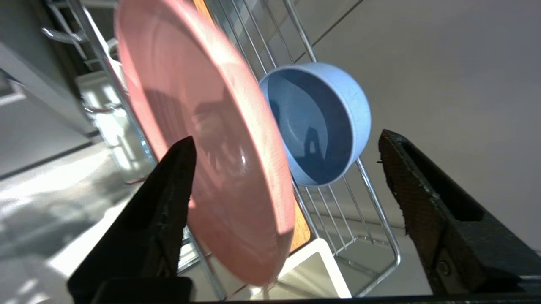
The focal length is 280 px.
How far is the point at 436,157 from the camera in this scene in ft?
1.088

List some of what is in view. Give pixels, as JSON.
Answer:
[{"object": "light-blue bowl", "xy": [321, 122]}, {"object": "pink plate", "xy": [203, 139]}]

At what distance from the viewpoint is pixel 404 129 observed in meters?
0.353
